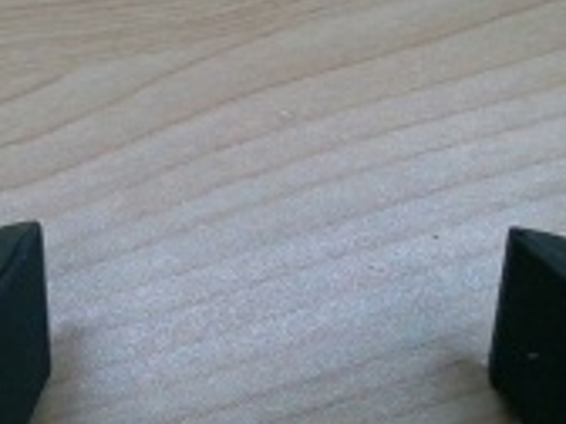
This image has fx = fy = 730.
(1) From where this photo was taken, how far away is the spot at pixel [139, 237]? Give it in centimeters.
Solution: The spot at pixel [139, 237] sits about 12.0 centimeters away.
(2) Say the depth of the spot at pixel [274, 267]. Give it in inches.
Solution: Roughly 4.7 inches.
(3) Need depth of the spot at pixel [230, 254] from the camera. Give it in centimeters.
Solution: Its depth is about 12.1 centimeters.
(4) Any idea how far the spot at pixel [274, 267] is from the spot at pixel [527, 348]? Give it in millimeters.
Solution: Around 44 millimeters, point to point.
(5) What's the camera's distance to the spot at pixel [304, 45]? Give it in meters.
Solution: The spot at pixel [304, 45] sits about 0.145 meters away.
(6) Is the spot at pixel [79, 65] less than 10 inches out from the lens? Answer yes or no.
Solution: yes
